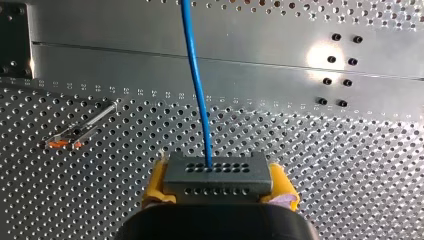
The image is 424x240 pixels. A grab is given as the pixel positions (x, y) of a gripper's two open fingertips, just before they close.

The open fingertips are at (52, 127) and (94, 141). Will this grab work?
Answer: Yes

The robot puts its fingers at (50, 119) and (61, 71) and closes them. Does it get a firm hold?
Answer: No

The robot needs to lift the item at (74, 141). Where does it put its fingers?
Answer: [[53, 109], [91, 160]]

